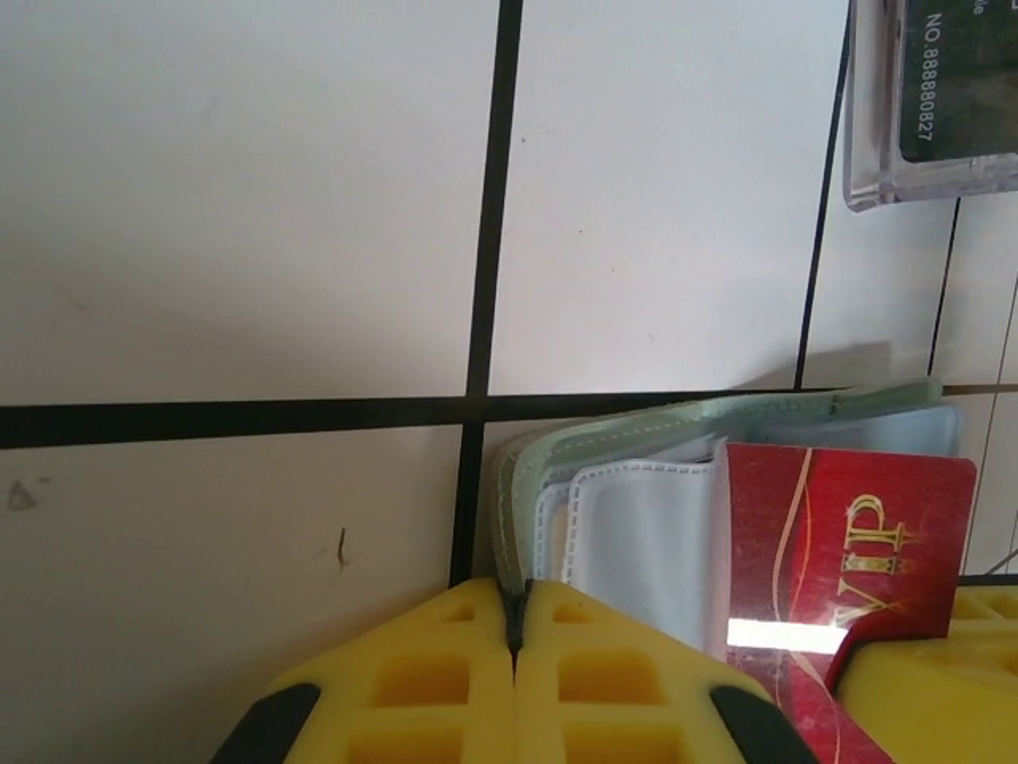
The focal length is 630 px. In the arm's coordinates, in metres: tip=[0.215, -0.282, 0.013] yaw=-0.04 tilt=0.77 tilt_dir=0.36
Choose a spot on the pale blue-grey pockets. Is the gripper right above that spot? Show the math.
Pale blue-grey pockets: at (644, 534)
Where the gripper would land: (489, 599)
Offset right in the picture ≈ 0.028 m
Offset up in the picture ≈ 0.005 m
Picture right, in the arm's axes = (cos(yaw), sin(yaw)) = (cos(-0.04), sin(-0.04)) = (0.999, -0.040)
Picture up, in the arm's axes = (-sin(yaw), cos(yaw)) = (0.040, 0.999)
Move = offset right × picture right + offset up × picture up = 0.028 × (0.999, -0.040) + 0.005 × (0.040, 0.999) = (0.028, 0.004) m
Goal = tip + move = (0.215, -0.282) + (0.028, 0.004) = (0.243, -0.278) m
Length of the move = √(0.028² + 0.004²) = 0.028 m
Lined up (within 0.02 m)? 0.028 ≥ 0.02, so no
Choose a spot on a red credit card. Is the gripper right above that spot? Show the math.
Red credit card: at (843, 549)
Where the gripper would land: (489, 599)
Offset right in the picture ≈ 0.070 m
Offset up in the picture ≈ -0.004 m
Picture right, in the arm's axes = (cos(yaw), sin(yaw)) = (cos(-0.04), sin(-0.04)) = (0.999, -0.040)
Picture up, in the arm's axes = (-sin(yaw), cos(yaw)) = (0.040, 0.999)
Move = offset right × picture right + offset up × picture up = 0.070 × (0.999, -0.040) + (-0.004) × (0.040, 0.999) = (0.070, -0.007) m
Goal = tip + move = (0.215, -0.282) + (0.070, -0.007) = (0.285, -0.289) m
Length of the move = √(0.070² + (-0.007)²) = 0.070 m
Lined up (within 0.02 m)? 0.070 ≥ 0.02, so no
